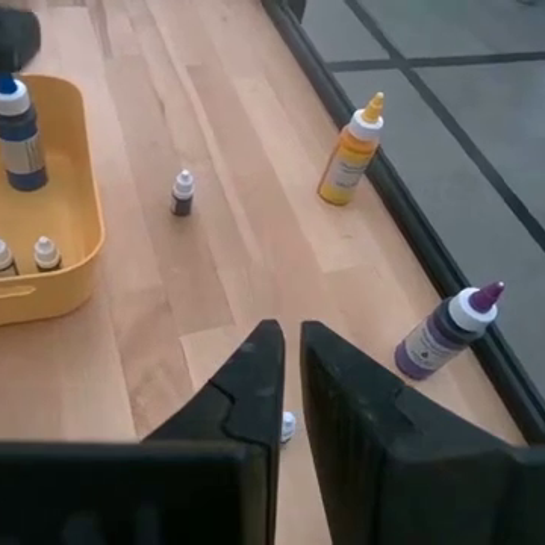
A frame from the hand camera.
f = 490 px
If the image were mirrored left-to-right, which side would the taller blue bottle seen at (18, 133) be on relative to the yellow squeeze bottle seen at (355, 150), right or left?
right
If the taller blue bottle seen at (18, 133) and the yellow squeeze bottle seen at (355, 150) swapped places, would the taller blue bottle seen at (18, 133) end up farther right in the picture?
yes
